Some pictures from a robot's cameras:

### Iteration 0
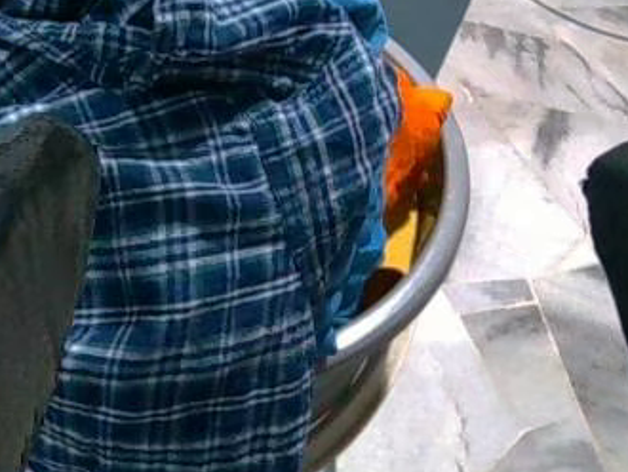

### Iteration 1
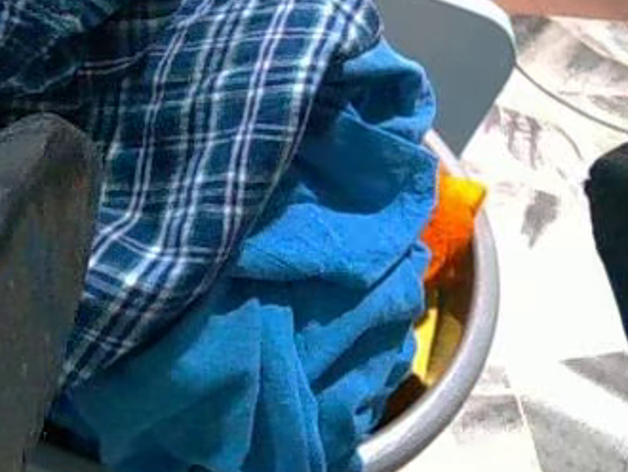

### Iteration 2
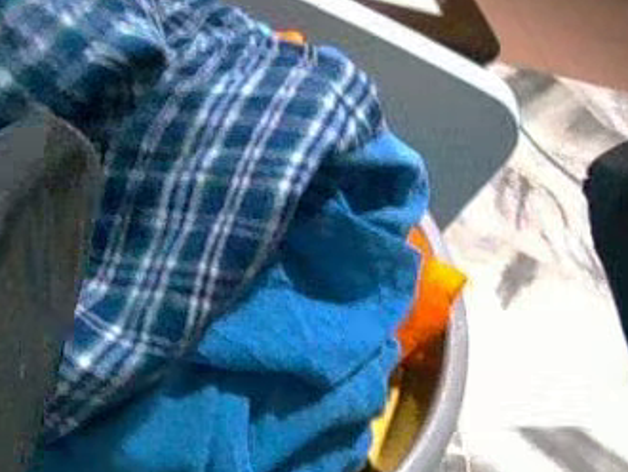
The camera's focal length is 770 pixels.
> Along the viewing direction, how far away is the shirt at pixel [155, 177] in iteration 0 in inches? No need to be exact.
About 11 inches from the camera.
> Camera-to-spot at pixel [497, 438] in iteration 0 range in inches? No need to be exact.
39 inches.
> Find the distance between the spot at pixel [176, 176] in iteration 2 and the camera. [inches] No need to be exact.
The depth is 10 inches.
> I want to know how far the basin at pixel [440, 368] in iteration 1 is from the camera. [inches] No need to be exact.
15 inches or so.
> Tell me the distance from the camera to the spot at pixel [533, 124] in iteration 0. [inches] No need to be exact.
Maybe 54 inches.
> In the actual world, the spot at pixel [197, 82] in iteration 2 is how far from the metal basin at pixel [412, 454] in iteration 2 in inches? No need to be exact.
About 8 inches apart.
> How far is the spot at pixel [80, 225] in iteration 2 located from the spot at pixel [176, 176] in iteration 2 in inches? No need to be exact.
Around 6 inches.
